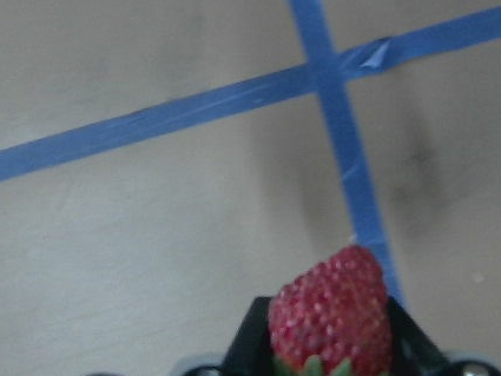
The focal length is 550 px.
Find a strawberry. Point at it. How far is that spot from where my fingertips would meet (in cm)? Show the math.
Where the fingertips would meet: pixel (323, 327), depth ≈ 16.0 cm
Strawberry: pixel (329, 323), depth ≈ 13.2 cm
Ahead = object depth - fingertip depth = 13.2 - 16.0 = -2.8 cm
Right of the fingertips ≈ -0.1 cm
Down from the fingertips ≈ -1.1 cm
Distance = √(ahead² + right² + down²) = √((-2.8)² + (-0.1)² + (-1.1)²) = 3.0 cm
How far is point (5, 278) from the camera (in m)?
0.189
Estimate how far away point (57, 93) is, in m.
0.180
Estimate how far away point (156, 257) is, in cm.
18.9
